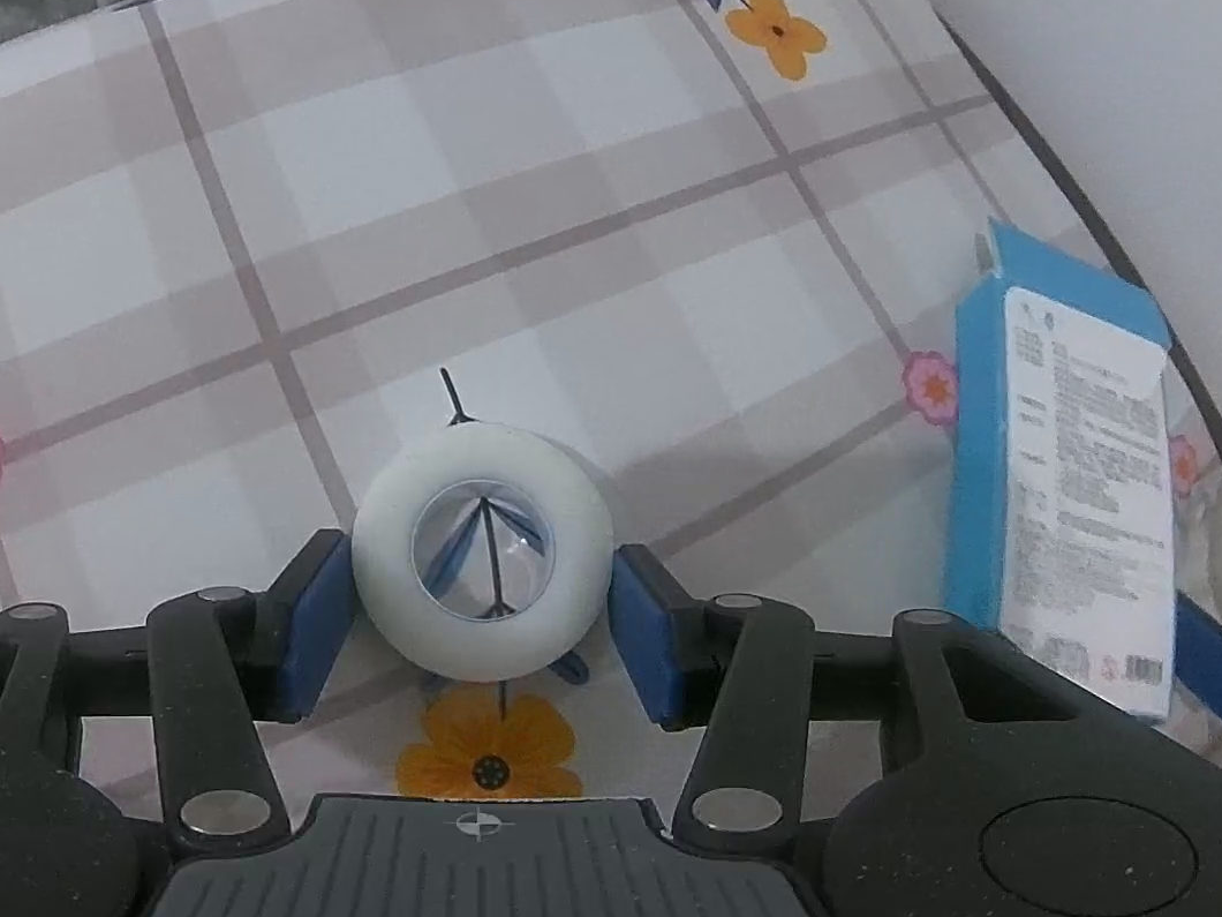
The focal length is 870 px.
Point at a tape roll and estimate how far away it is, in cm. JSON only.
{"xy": [547, 533], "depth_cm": 14.9}
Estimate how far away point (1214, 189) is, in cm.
20.7
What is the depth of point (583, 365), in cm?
18.9
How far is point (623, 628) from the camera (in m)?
0.131
